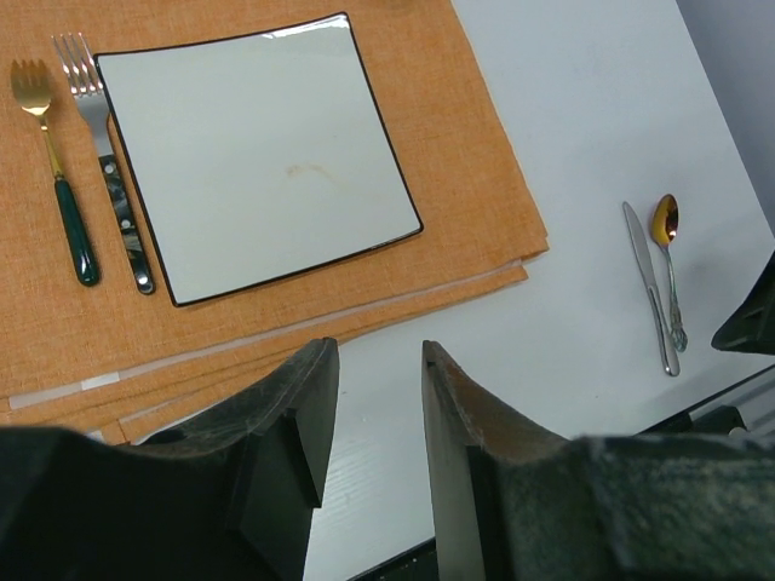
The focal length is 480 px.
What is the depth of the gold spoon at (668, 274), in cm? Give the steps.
Actual size: about 15.1 cm
Endpoints: (663, 198), (673, 342)
Size in the image = sqrt((673 - 663)^2 + (342 - 198)^2) = 144 px
Depth = focal length * actual size / size in the image = 480 * 15.1 / 144 = 50.3 cm
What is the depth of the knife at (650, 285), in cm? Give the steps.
Actual size: about 18.3 cm
Endpoints: (631, 207), (674, 376)
Size in the image = sqrt((674 - 631)^2 + (376 - 207)^2) = 174 px
Depth = focal length * actual size / size in the image = 480 * 18.3 / 174 = 50.5 cm
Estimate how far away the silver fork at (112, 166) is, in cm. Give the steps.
Actual size: about 22.0 cm
Endpoints: (67, 34), (154, 287)
Size in the image = sqrt((154 - 67)^2 + (287 - 34)^2) = 268 px
Depth = focal length * actual size / size in the image = 480 * 22.0 / 268 = 39.4 cm
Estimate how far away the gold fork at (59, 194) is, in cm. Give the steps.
Actual size: about 18.3 cm
Endpoints: (25, 60), (82, 283)
Size in the image = sqrt((82 - 25)^2 + (283 - 60)^2) = 230 px
Depth = focal length * actual size / size in the image = 480 * 18.3 / 230 = 38.2 cm
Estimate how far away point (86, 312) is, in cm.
36.0
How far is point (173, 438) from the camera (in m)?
0.07
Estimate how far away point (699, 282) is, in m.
0.51
